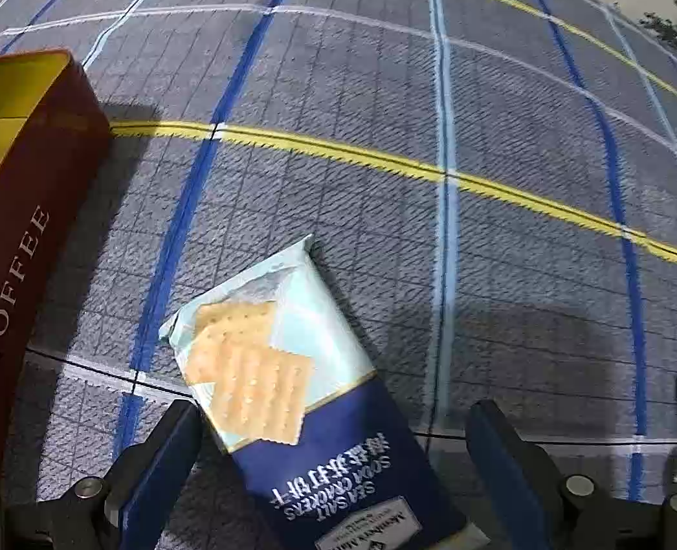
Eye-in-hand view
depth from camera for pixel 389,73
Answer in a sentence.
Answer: The depth is 18.8 centimeters.
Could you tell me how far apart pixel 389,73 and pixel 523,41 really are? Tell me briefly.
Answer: Somewhere around 12.6 centimeters.
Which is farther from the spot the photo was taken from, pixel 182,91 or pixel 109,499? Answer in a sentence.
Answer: Pixel 182,91 is the farther one.
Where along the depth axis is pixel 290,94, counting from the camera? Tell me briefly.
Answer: 17.4 centimeters or so.
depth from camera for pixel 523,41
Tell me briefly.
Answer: Somewhere near 22.5 centimeters.
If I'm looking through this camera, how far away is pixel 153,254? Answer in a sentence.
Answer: It's about 13.8 centimeters away.
